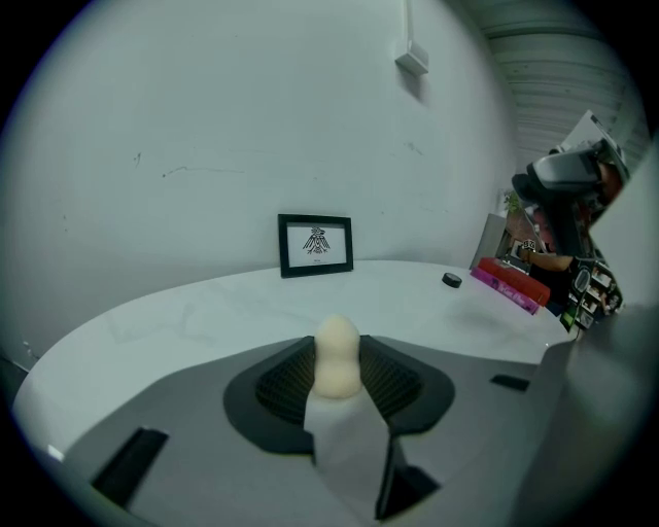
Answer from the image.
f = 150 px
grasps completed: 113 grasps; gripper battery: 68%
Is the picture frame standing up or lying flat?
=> The picture frame is standing up.
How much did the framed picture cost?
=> I can't tell the price of the framed picture from the photo.
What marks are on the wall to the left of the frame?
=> Thin dark scuffs or scratches
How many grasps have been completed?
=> 113 grasps have been completed.
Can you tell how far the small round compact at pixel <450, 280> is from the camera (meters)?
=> 0.327 meters
